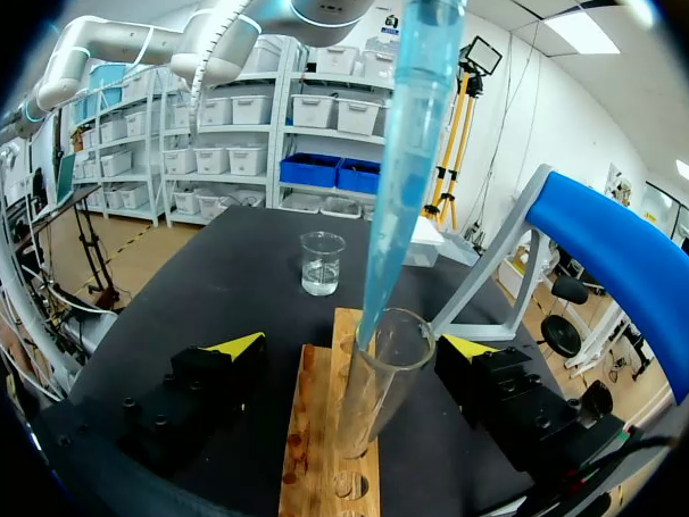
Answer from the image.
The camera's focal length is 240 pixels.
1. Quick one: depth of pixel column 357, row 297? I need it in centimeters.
Approximately 38.4 centimeters
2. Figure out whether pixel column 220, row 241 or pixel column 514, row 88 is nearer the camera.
Pixel column 220, row 241
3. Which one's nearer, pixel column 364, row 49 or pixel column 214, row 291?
Pixel column 214, row 291
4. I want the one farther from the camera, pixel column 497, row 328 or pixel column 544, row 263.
Pixel column 544, row 263
